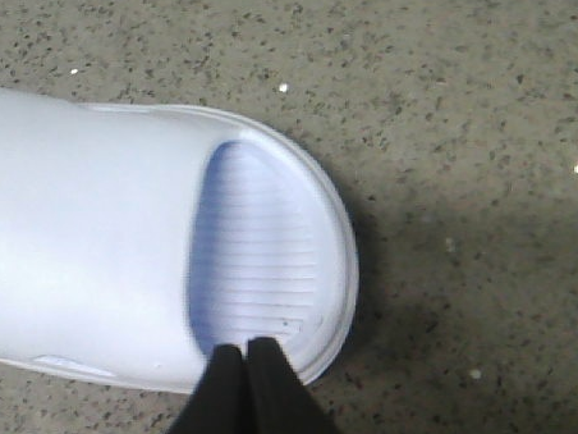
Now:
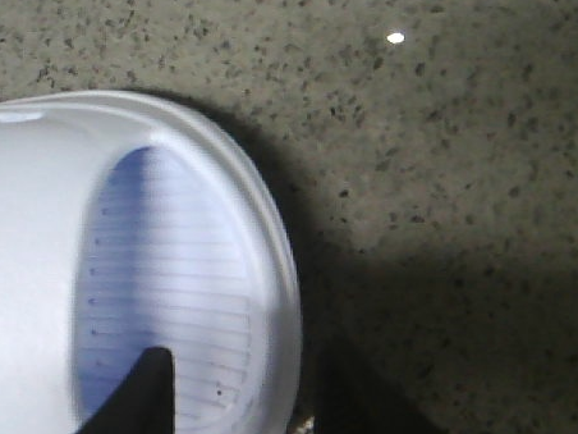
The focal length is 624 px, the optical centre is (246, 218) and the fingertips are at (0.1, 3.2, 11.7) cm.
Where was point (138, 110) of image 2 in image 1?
[226, 117]
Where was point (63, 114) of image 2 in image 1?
[167, 112]
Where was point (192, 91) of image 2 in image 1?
[253, 117]
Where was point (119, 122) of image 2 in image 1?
[214, 121]
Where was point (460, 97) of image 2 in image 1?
[457, 139]
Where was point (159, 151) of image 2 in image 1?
[239, 148]
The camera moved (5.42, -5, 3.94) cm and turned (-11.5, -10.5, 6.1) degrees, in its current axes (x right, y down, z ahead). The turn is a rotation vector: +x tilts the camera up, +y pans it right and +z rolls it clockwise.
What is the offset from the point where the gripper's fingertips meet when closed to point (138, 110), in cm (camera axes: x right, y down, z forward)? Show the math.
Same point in image 1: (226, 117)
Lens distortion: small
Without the rotation = (226, 117) rotated by (11.5, 10.5, -6.1) degrees = (325, -23)
Shift in x = 325 - 138 = 187 px
Pixels from centre = 325 - 246 = 79 px
Depth = (focal length * move right - pixels from centre * move ahead) / shift = (624 * 5.42 - 79 * 3.94) / 187 = (3382.08 - 311.26) / 187 = 3070.82 / 187 = 16.4 cm
Right of the camera = (x - centre x) * depth / focal length = (138 - 246) * 16.4 / 624 = -2.8 cm
Down from the camera = (y - centre y) * depth / focal length = (110 - 218) * 16.4 / 624 = -2.8 cm
From the fingertips = (right, down, depth) - fingertips = (-2.8, -2.8, 16.4) - (0.1, 3.2, 11.7) = (-2.9, -6.0, 4.7) cm
Between the fingers? no
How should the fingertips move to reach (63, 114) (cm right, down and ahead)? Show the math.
Same point in image 1: (167, 112)
Lens distortion: small
Without the rotation = (167, 112) rotated by (11.5, 10.5, -6.1) degrees = (263, -18)
Shift in x = 263 - 63 = 200 px
Pixels from centre = 263 - 246 = 17 px
Depth = (focal length * move right - pixels from centre * move ahead) / shift = (624 * 5.42 - 17 * 3.94) / 200 = (3382.08 - 66.98) / 200 = 3315.1 / 200 = 16.6 cm
Right of the camera = (x - centre x) * depth / focal length = (63 - 246) * 16.6 / 624 = -4.9 cm
Down from the camera = (y - centre y) * depth / focal length = (114 - 218) * 16.6 / 624 = -2.8 cm
From the fingertips = (right, down, depth) - fingertips = (-4.9, -2.8, 16.6) - (0.1, 3.2, 11.7) = (-5.0, -6.0, 4.9) cm
Between the fingers? no
